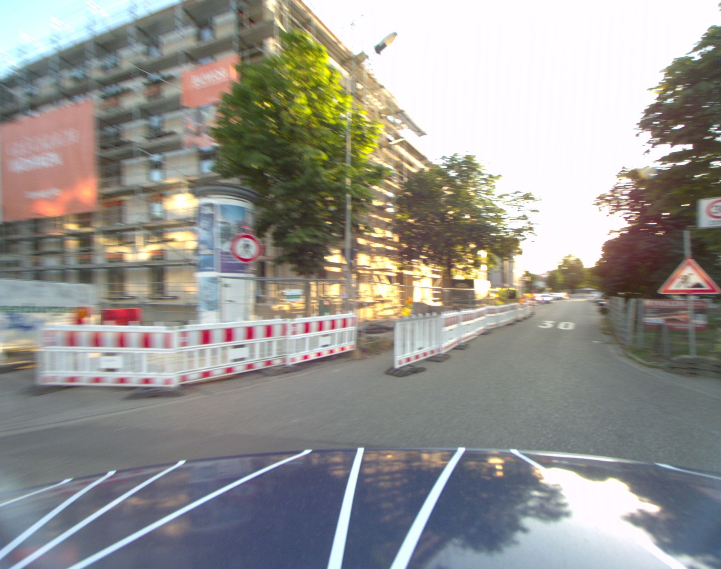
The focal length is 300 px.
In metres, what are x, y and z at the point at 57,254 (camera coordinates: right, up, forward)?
(-19.34, 1.89, 19.23)

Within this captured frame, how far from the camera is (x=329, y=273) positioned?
57.2 feet

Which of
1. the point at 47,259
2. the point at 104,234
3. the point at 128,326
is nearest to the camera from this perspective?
the point at 128,326

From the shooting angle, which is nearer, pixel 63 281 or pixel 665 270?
pixel 665 270

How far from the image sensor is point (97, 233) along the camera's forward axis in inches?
640

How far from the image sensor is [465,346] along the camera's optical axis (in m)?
10.3

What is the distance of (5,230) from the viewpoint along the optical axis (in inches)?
870

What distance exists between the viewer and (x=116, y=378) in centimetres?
546

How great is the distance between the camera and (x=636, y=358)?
8.21 metres

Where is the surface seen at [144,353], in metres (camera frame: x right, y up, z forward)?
(-3.36, -1.08, 4.60)

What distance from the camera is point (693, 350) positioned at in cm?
908

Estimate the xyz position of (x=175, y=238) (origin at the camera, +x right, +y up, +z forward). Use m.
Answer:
(-9.88, 2.41, 16.11)

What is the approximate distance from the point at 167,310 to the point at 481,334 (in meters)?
16.0

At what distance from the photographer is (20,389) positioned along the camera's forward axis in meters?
5.29

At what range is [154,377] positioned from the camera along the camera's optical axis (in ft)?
17.5

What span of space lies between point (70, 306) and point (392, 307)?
591 inches

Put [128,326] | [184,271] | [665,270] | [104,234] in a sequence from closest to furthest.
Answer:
1. [128,326]
2. [665,270]
3. [184,271]
4. [104,234]

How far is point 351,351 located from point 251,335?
2.83m

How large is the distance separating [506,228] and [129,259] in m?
21.7

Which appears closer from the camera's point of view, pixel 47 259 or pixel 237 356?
pixel 237 356

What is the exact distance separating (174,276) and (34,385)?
11574mm

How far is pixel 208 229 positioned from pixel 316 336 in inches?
141

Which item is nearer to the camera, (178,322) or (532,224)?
(178,322)
